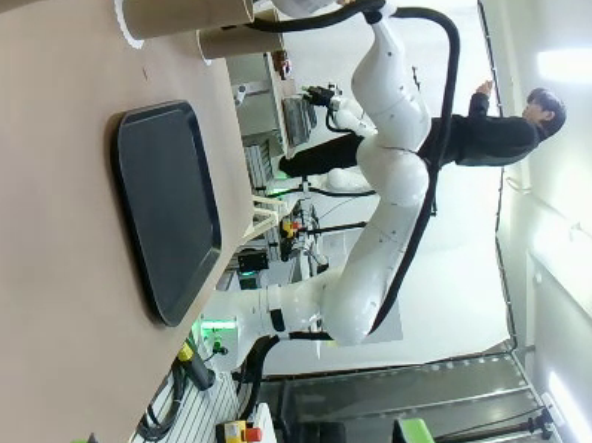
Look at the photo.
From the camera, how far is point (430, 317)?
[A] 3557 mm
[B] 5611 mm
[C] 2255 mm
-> [A] 3557 mm
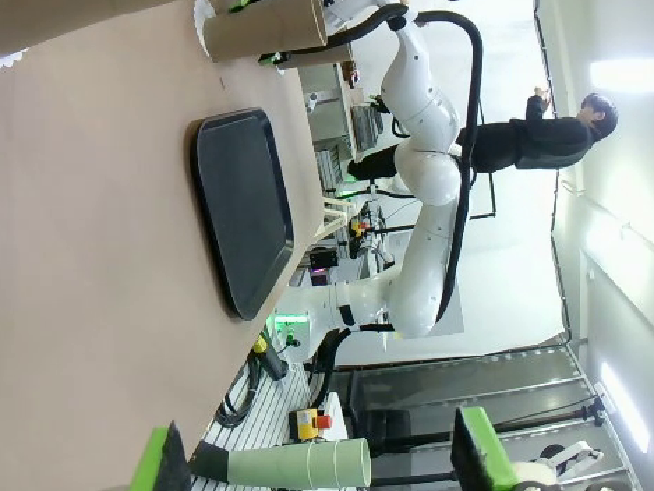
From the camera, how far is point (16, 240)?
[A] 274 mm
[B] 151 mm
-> [A] 274 mm
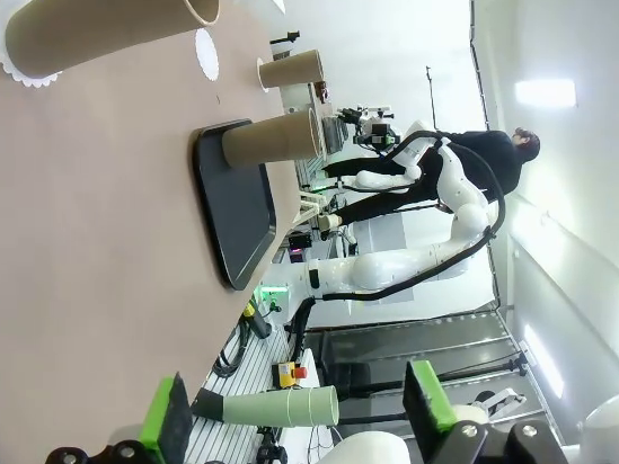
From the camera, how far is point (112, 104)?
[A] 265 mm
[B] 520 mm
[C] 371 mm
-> [C] 371 mm
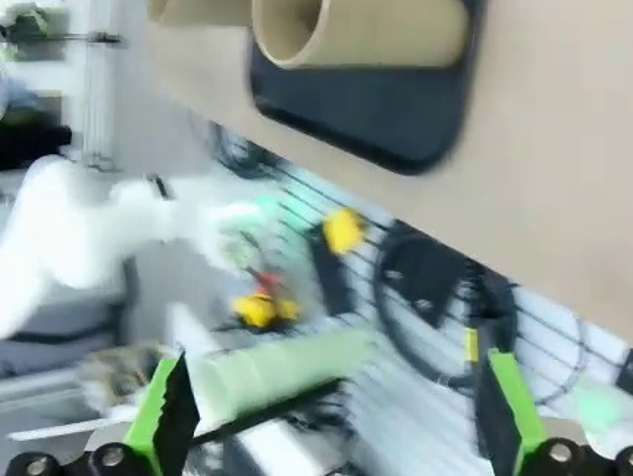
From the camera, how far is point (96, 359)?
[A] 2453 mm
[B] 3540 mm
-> [B] 3540 mm
